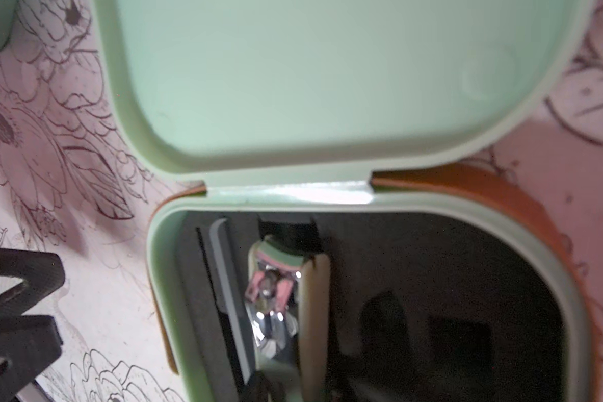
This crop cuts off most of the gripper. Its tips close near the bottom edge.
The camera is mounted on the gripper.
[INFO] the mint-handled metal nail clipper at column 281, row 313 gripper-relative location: left 0.2 inches / up 1.1 inches / back 0.0 inches
